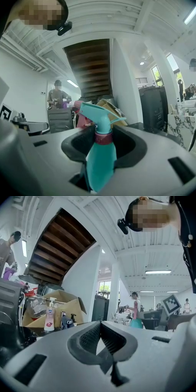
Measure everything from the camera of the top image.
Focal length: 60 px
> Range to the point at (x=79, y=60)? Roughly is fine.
1.5 m.
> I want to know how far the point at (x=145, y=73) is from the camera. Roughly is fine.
5.1 m.
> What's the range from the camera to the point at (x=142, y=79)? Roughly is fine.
5.2 m.
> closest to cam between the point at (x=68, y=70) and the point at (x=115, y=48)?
The point at (x=115, y=48).
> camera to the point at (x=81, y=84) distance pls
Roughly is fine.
2.2 m.
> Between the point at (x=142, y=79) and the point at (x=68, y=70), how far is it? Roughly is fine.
7.0 m.
